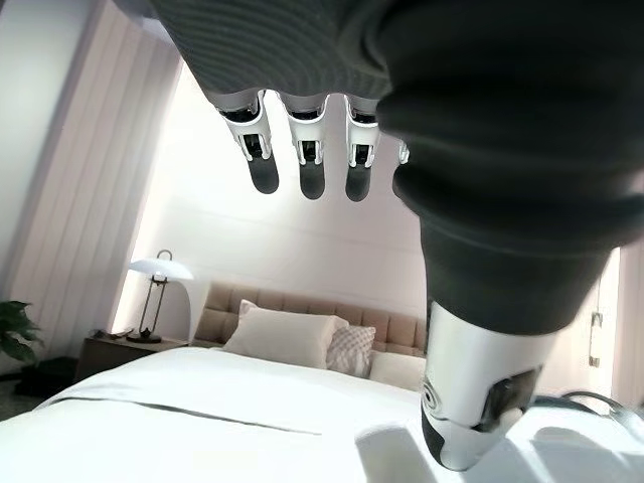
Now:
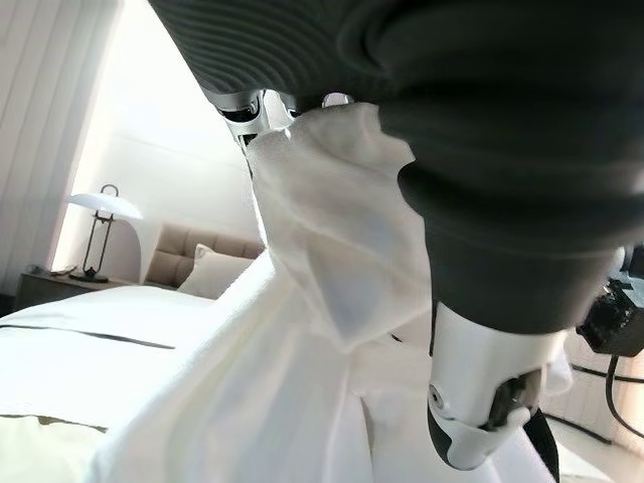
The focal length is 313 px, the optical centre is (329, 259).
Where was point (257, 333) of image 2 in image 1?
out of view
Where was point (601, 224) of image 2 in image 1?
on the gripper
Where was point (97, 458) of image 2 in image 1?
out of view
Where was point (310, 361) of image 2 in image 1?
out of view
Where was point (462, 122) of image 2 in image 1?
on the gripper
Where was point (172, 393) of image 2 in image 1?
out of view
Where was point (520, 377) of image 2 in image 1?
on the gripper
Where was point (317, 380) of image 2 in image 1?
out of view
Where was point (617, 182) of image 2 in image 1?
on the gripper
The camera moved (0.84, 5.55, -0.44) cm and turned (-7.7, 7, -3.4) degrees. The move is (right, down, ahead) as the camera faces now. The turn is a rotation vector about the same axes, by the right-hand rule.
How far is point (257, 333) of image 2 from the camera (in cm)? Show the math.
In image 1: out of view, so can't triangulate
Depth by eye ≈ 12.7 cm
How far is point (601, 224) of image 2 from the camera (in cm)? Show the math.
In image 1: it moves with the camera, so can't triangulate
Depth by eye ≈ 5.2 cm
